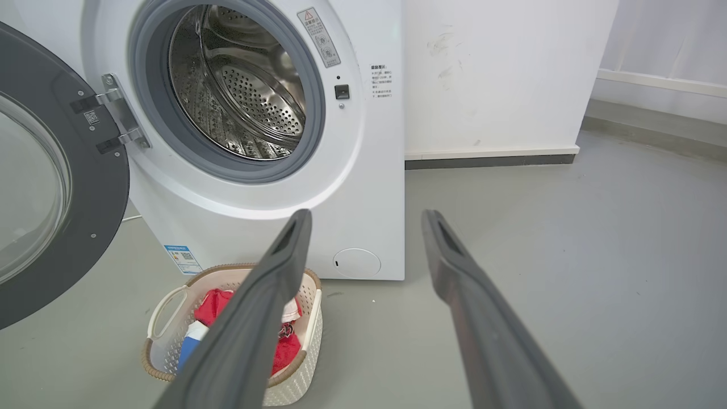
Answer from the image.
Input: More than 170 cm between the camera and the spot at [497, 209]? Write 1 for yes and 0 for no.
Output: 0
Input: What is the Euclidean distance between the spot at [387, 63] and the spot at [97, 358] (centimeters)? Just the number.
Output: 89.1
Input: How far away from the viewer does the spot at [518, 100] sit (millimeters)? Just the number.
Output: 975
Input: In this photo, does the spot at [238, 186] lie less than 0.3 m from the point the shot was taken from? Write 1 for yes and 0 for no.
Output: 0
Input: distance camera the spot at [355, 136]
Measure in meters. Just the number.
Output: 0.488
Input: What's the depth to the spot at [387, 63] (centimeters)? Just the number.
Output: 40.0
